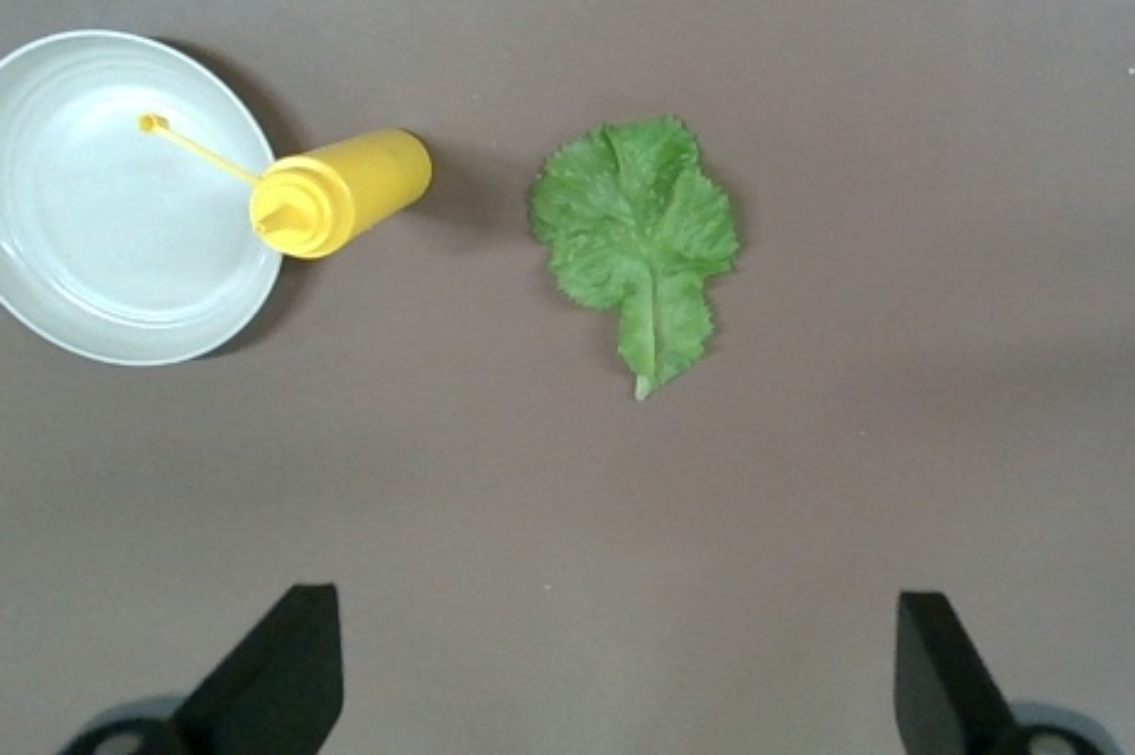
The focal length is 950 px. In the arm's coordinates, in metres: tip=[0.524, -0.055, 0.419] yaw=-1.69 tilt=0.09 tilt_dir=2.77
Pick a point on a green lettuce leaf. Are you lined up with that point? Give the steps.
Green lettuce leaf: at (636, 236)
Going straight down, the gripper lands at: (679, 233)
Offset right in the picture ~ -0.025 m
Offset up in the picture ~ -0.002 m
Picture right, in the arm's axes = (cos(yaw), sin(yaw)) = (cos(-1.69), sin(-1.69)) = (-0.119, -0.993)
Picture up, in the arm's axes = (-sin(yaw), cos(yaw)) = (0.993, -0.119)
Move = offset right * picture right + offset up * picture up = -0.025 * (-0.119, -0.993) + (-0.002) * (0.993, -0.119) = (0.001, 0.025) m
Target = tip + move = (0.524, -0.055) + (0.001, 0.025) = (0.525, -0.030) m
Distance to move = sqrt(0.001**2 + 0.025**2) = 0.025 m
Lined up (within 0.02 m)? 0.025 >= 0.02, so no
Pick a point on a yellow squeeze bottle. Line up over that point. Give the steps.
Yellow squeeze bottle: at (339, 194)
Going straight down, the gripper lands at: (679, 233)
Offset right in the picture ~ -0.151 m
Offset up in the picture ~ 0.039 m
Picture right, in the arm's axes = (cos(yaw), sin(yaw)) = (cos(-1.69), sin(-1.69)) = (-0.119, -0.993)
Picture up, in the arm's axes = (-sin(yaw), cos(yaw)) = (0.993, -0.119)
Move = offset right * picture right + offset up * picture up = -0.151 * (-0.119, -0.993) + 0.039 * (0.993, -0.119) = (0.057, 0.145) m
Target = tip + move = (0.524, -0.055) + (0.057, 0.145) = (0.581, 0.090) m
Distance to move = sqrt(0.057**2 + 0.145**2) = 0.156 m
Lined up to begin with (within 0.02 m)? 0.156 >= 0.02, so no
